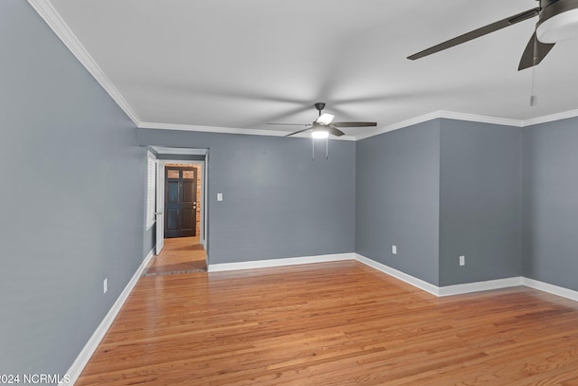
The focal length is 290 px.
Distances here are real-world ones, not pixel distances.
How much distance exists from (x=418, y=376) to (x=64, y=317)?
243 centimetres

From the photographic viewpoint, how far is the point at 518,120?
4095mm

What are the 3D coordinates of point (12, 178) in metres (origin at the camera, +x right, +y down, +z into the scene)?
(-1.28, -0.07, 1.36)

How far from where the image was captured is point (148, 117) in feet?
13.4

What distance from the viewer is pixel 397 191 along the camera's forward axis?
4466mm

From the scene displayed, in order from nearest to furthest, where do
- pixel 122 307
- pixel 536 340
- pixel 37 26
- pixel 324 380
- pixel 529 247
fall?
pixel 37 26 → pixel 324 380 → pixel 536 340 → pixel 122 307 → pixel 529 247

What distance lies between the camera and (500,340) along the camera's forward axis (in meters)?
2.61

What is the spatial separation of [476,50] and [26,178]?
2893mm

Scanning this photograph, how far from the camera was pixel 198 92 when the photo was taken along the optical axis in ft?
9.97

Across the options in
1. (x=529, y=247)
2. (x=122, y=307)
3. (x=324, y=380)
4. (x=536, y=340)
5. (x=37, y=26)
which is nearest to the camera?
(x=37, y=26)

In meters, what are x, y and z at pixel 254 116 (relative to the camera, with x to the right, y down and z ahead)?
(-0.47, -1.03, 3.97)

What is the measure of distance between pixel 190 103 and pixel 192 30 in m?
1.63

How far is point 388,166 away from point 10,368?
14.9ft

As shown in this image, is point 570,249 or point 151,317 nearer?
point 151,317

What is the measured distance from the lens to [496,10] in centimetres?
168

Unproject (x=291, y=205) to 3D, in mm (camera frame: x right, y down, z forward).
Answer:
(41, 214, 5112)

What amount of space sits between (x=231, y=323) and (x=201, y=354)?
1.84 feet

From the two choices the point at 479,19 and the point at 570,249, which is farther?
the point at 570,249

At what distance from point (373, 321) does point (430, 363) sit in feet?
2.53

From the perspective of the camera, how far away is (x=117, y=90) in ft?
9.75

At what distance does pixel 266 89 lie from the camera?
294cm

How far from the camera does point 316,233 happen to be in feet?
17.2
